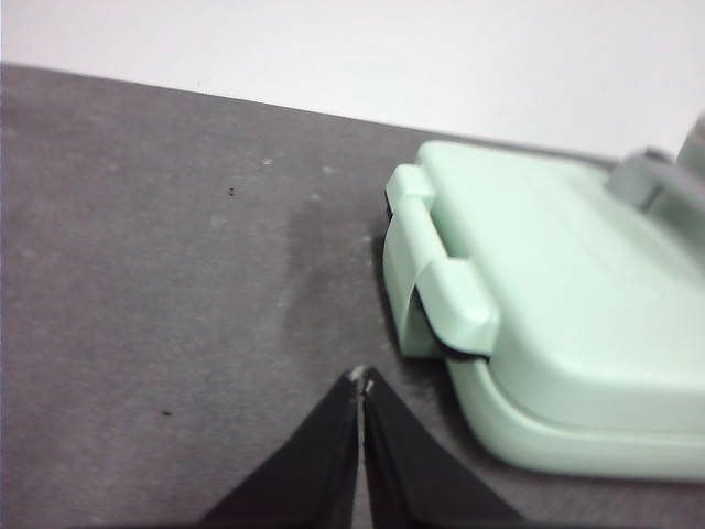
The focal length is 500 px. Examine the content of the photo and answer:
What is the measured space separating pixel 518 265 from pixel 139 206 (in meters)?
0.289

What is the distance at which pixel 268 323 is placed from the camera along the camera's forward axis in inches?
12.06

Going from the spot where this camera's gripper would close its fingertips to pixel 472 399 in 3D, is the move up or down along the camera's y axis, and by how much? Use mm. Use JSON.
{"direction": "down", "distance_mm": 34}

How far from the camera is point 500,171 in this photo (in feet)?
1.194

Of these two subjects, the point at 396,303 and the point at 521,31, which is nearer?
the point at 396,303

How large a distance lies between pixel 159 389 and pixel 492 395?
6.32 inches

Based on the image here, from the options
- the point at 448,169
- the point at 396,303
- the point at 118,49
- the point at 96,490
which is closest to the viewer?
the point at 96,490

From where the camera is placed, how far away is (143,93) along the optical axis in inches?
23.99

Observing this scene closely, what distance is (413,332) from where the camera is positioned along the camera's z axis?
28.4 centimetres

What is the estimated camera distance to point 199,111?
23.28 inches

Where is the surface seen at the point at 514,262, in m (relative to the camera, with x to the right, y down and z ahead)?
(0.078, -0.001, 0.253)

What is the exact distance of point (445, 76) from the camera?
2.240 feet

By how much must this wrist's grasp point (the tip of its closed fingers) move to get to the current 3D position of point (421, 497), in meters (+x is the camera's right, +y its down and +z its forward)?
(0.008, 0.003, -0.052)

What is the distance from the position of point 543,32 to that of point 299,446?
28.18 inches

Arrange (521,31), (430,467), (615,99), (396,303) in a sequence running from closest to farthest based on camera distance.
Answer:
1. (430,467)
2. (396,303)
3. (521,31)
4. (615,99)

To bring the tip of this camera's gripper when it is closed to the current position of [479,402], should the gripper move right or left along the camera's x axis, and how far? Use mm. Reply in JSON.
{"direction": "right", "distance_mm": 54}

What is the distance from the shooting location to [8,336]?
0.843 feet

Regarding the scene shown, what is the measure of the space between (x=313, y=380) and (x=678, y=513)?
7.71 inches

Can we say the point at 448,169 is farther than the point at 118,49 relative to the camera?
No

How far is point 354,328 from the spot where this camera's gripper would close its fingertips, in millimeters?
195

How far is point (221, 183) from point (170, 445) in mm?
274

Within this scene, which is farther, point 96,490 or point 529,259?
point 529,259

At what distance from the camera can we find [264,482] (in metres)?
0.076

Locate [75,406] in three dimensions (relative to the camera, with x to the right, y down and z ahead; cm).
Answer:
(-13.1, 6.5, 23.1)

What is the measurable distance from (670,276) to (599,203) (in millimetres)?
86

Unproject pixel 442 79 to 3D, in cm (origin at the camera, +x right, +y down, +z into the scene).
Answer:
(11.1, -25.3, 68.5)

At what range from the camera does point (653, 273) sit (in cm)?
27.3
